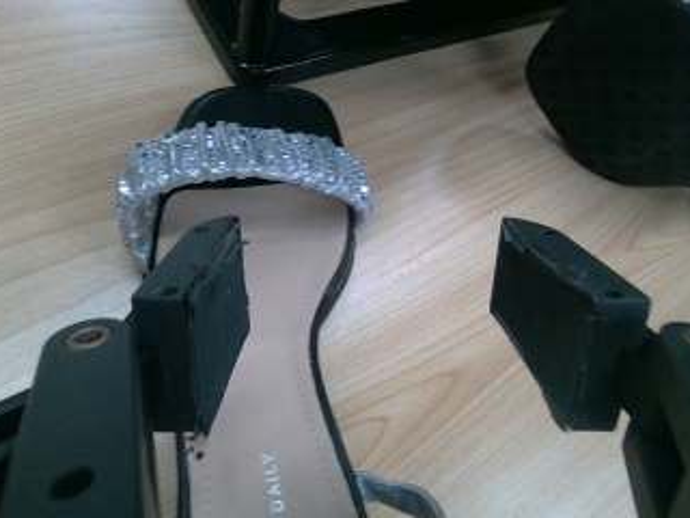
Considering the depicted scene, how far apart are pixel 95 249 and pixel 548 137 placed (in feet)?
0.839

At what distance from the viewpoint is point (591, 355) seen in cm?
7.7

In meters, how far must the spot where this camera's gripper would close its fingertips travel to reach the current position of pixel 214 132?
0.094

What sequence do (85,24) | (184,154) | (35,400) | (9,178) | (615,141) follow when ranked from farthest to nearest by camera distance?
(615,141) → (85,24) → (9,178) → (184,154) → (35,400)

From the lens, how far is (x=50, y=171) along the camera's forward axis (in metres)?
0.191

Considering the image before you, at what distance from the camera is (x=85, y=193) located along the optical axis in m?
0.192

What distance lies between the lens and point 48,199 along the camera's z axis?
18.6cm

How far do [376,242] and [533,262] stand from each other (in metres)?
0.132

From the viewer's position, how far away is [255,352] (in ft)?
0.547

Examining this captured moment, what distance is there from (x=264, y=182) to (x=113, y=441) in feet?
0.519

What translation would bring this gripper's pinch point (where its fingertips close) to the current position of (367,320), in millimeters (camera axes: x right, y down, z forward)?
(1, 25, 94)

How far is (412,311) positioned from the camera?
8.42 inches

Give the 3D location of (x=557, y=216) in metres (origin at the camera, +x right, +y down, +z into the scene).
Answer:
(0.119, -0.024, 0.263)

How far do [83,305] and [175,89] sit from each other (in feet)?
0.364

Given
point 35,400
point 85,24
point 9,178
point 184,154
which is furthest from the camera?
point 85,24

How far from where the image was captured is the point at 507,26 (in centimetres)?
31.2

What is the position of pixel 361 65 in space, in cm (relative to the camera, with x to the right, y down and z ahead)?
(0.9, -10.8, 26.3)

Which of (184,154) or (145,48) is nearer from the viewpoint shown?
(184,154)

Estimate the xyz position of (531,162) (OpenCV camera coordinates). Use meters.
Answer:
(0.109, -0.056, 0.273)

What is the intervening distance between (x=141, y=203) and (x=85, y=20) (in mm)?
128

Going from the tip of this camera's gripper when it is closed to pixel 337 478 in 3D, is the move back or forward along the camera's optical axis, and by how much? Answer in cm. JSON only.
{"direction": "forward", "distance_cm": 3.2}

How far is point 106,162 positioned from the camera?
0.199 meters

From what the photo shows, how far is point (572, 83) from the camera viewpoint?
244 mm

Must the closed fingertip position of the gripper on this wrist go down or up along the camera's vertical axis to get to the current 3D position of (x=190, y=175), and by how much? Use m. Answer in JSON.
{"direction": "up", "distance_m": 0.030}

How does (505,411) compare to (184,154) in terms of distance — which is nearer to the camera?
(184,154)

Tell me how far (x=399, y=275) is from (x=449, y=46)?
0.536 ft

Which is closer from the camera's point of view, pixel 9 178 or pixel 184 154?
pixel 184 154
